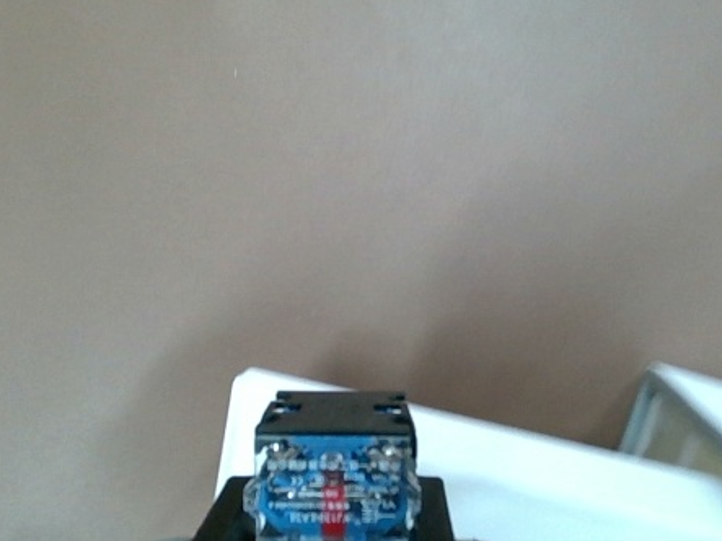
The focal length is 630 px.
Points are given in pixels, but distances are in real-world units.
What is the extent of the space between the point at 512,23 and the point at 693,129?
12.8 cm

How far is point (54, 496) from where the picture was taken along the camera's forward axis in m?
0.485

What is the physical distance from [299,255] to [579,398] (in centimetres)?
21.1

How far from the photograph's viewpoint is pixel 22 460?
1.591 feet

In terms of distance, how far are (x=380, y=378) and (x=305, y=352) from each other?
0.180 ft

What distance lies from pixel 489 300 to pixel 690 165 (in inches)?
5.85

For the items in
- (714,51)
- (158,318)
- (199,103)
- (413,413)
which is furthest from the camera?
(158,318)

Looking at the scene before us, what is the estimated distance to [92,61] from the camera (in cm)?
42.9

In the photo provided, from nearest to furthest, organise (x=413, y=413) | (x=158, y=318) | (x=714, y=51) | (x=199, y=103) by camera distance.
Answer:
(x=413, y=413) < (x=714, y=51) < (x=199, y=103) < (x=158, y=318)

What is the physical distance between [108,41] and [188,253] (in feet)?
0.490

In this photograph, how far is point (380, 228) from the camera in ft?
1.369

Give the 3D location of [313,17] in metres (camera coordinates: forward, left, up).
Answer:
(0.403, 0.030, 0.160)

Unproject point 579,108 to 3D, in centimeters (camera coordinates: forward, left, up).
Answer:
(38.7, -13.5, 10.0)

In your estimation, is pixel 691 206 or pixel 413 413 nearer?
pixel 413 413

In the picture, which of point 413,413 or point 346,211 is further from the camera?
point 346,211

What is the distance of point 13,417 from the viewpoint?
48.0 centimetres

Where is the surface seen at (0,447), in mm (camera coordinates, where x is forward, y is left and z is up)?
(486, 277, -136)

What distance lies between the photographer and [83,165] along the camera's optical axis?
441mm

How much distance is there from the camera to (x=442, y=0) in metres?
0.390

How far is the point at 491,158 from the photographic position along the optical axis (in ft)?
1.312

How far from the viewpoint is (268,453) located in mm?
132

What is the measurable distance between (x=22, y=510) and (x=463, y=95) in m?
0.455
